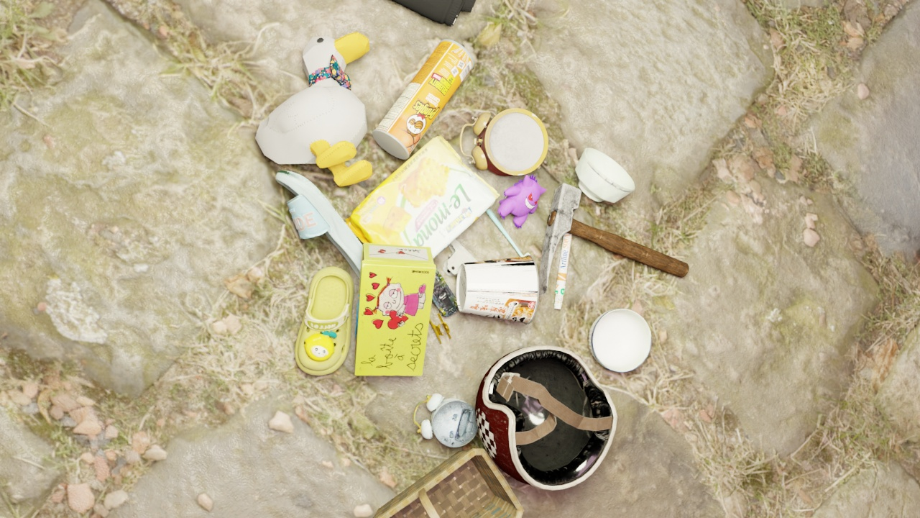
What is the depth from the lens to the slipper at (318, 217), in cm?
112.6
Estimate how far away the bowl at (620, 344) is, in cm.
123.4
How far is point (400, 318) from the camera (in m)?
1.064
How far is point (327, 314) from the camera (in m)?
1.090
